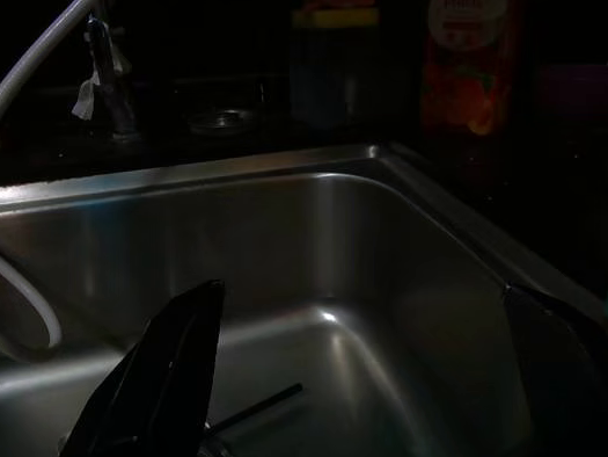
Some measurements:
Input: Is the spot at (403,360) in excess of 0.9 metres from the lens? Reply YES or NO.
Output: NO
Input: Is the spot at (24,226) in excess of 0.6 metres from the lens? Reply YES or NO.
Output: NO
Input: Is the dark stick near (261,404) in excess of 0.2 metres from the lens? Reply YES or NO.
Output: YES
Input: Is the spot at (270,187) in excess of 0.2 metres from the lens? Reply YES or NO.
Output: YES
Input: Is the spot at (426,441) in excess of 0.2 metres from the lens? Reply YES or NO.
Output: YES
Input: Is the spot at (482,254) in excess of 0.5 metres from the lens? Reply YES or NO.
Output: NO
